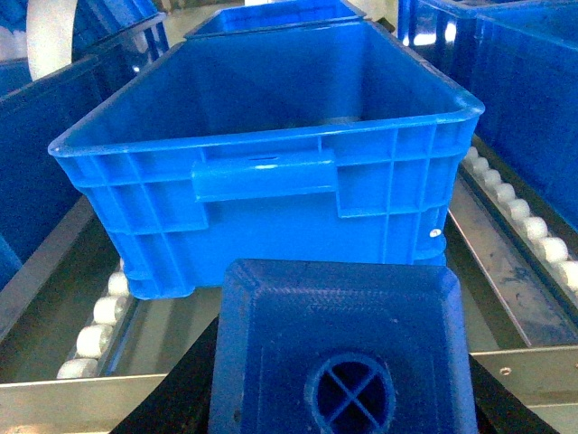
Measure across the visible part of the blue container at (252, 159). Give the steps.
Real span: about 29.6 cm
Edges: (73, 182), (472, 131)
Apparent span = sqrt((472 - 73)^2 + (182 - 131)^2) = 402 px
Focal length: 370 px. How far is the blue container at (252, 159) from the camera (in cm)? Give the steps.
Depth = focal length * real span / apparent span = 370 * 29.6 / 402 = 27.2 cm
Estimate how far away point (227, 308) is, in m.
0.067
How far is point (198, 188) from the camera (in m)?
0.260
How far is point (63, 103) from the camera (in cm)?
51.5
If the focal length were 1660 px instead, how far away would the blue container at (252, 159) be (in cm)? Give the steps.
Depth = focal length * real span / apparent span = 1660 * 29.6 / 402 = 122.2 cm
